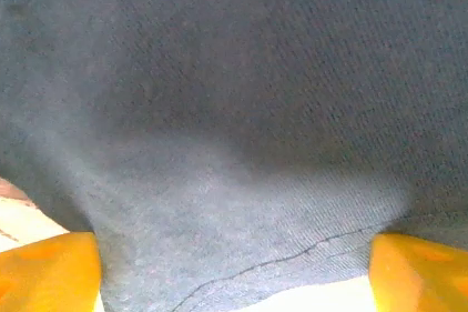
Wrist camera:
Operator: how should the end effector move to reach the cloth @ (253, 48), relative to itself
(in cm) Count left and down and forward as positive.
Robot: -0.3, -4.9, -0.5
